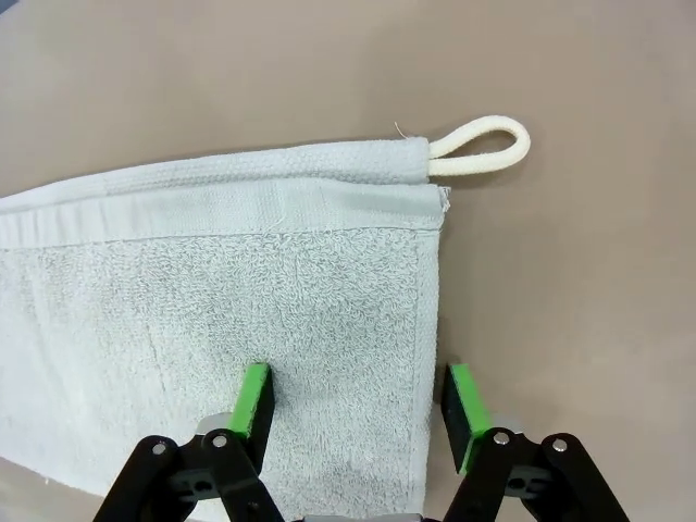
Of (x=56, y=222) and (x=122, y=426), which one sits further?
(x=122, y=426)

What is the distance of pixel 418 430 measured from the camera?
0.150m

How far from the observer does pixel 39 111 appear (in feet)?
0.437

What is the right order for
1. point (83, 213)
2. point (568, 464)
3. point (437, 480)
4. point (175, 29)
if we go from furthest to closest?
1. point (437, 480)
2. point (83, 213)
3. point (175, 29)
4. point (568, 464)

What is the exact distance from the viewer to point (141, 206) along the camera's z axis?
13.9 centimetres

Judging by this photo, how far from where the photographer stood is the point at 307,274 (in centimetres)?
14.1

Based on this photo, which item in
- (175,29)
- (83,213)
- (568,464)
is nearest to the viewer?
(568,464)

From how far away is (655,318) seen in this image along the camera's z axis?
0.443 ft

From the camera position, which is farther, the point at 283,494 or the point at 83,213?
the point at 283,494

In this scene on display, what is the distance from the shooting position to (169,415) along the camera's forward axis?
0.164m

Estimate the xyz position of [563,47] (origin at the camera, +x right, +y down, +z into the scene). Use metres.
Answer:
(0.078, -0.081, 0.112)

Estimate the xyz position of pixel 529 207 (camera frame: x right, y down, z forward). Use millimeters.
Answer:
(64, -22, 129)

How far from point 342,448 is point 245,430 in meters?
0.065

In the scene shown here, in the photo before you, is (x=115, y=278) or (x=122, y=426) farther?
(x=122, y=426)

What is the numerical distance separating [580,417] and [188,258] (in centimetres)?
18.3

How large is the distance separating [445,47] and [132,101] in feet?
0.396

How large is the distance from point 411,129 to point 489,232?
0.148 ft

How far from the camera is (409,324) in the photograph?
0.140 metres

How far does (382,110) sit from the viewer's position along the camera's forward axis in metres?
0.126

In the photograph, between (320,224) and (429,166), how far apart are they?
0.042m

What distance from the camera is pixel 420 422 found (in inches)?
5.88

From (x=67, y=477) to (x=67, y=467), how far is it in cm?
1.4

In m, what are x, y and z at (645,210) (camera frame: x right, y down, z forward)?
(0.118, -0.024, 0.124)
